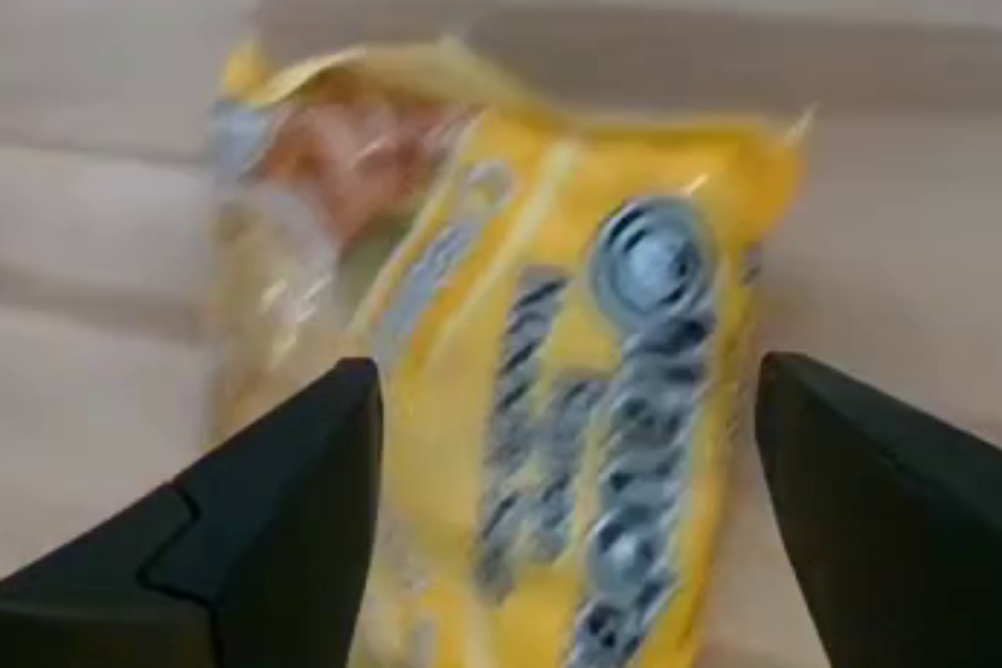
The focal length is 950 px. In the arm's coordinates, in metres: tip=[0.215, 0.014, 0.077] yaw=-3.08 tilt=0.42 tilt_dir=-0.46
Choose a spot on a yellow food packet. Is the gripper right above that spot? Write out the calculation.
Yellow food packet: pixel (495, 239)
Spot straight below the gripper: (679, 315)
Error right in the picture ≈ -0.032 m
Error up in the picture ≈ 0.011 m
Picture right, in the arm's axes = (cos(yaw), sin(yaw)) = (cos(-3.08), sin(-3.08)) = (-0.998, -0.062)
Picture up, in the arm's axes = (-sin(yaw), cos(yaw)) = (0.062, -0.998)
Move = error right × picture right + error up × picture up = -0.032 × (-0.998, -0.062) + 0.011 × (0.062, -0.998) = (0.033, -0.009) m
Target = tip + move = (0.215, 0.014) + (0.033, -0.009) = (0.248, 0.005) m
Distance to move = √(0.033² + (-0.009)²) = 0.034 m
Lined up (within 0.02 m)? 0.034 ≥ 0.02, so no
